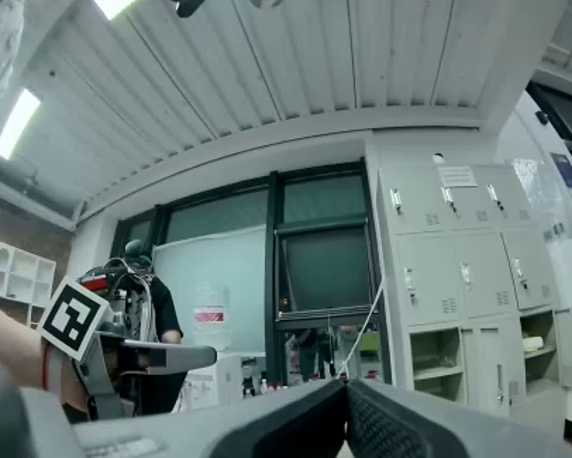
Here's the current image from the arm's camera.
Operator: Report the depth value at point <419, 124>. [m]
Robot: 1.75 meters
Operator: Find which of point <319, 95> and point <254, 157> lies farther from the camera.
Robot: point <254, 157>
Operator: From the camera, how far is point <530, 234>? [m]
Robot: 0.68 meters
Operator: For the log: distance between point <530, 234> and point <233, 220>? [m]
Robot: 2.63 meters
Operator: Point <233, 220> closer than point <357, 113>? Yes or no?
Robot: no
